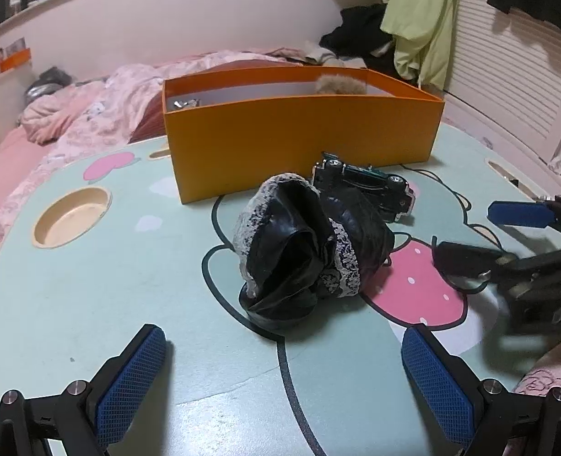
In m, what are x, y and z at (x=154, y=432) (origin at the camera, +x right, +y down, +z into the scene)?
(-0.050, 0.079, 0.080)

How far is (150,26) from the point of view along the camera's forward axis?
88.9cm

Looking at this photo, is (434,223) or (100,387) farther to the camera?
(434,223)

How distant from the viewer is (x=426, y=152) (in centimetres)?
24.4

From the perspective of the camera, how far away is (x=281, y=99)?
169 millimetres

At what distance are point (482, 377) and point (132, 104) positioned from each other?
0.736 meters

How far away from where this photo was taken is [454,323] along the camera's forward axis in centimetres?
12.0

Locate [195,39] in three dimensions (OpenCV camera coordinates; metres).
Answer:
(-0.382, -0.854, 1.016)

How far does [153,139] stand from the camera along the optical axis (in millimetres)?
273

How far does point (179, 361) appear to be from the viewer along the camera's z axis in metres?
0.106

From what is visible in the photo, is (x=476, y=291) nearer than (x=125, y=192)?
Yes

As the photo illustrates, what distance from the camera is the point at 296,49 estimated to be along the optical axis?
118.0 cm

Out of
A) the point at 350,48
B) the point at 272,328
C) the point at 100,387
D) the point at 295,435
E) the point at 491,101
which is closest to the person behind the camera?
the point at 100,387

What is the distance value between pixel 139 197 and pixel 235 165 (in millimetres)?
79

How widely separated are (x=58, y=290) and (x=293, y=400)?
145 mm

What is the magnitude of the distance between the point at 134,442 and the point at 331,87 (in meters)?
0.336

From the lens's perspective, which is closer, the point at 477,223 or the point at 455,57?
the point at 477,223

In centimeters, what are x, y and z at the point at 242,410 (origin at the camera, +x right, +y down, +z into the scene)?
(-1.5, 7.1, 9.2)

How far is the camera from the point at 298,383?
0.101m

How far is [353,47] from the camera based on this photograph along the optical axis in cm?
110.5

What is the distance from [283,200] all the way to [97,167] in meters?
0.229

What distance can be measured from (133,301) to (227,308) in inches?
1.98

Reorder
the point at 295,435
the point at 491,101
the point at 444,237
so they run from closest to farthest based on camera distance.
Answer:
the point at 295,435 → the point at 444,237 → the point at 491,101
